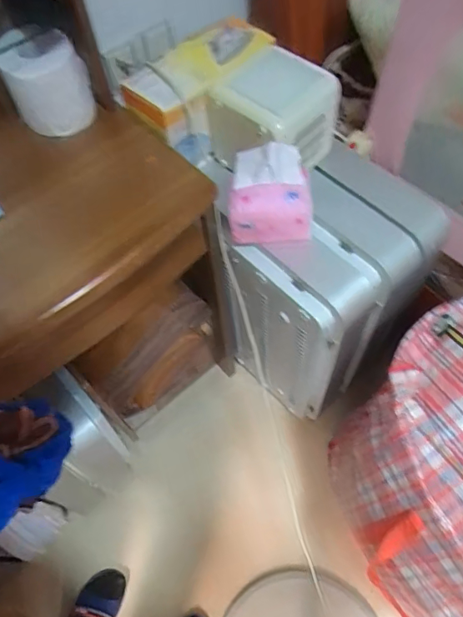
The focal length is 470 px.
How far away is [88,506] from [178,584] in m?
0.284

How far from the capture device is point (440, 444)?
0.670 metres

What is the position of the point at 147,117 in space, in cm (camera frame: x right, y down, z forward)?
(-13.6, -30.8, 77.2)

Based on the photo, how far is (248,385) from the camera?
1276mm

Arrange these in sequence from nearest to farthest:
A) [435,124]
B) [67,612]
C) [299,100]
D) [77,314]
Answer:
1. [77,314]
2. [299,100]
3. [435,124]
4. [67,612]

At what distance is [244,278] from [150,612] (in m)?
0.787

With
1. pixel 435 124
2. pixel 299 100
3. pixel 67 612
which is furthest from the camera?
pixel 67 612

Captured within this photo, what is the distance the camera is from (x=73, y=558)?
1088mm

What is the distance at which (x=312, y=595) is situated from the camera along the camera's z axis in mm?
1023

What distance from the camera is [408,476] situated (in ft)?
2.173

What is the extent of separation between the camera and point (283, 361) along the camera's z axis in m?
1.021

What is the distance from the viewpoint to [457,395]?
2.228 feet

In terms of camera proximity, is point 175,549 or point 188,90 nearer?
point 188,90

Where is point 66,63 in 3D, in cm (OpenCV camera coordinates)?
(-23.8, -35.3, 69.4)

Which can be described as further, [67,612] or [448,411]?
[67,612]

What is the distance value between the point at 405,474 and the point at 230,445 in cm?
61.3

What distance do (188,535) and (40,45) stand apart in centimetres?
104.2

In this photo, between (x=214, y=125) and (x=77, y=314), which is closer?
(x=77, y=314)

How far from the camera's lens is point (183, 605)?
1.048m

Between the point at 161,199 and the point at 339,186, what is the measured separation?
35.7cm

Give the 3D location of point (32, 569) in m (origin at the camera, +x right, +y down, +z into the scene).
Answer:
(-0.454, 0.598, 1.066)

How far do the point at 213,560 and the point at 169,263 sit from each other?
0.761m

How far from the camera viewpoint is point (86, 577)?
42.09 inches
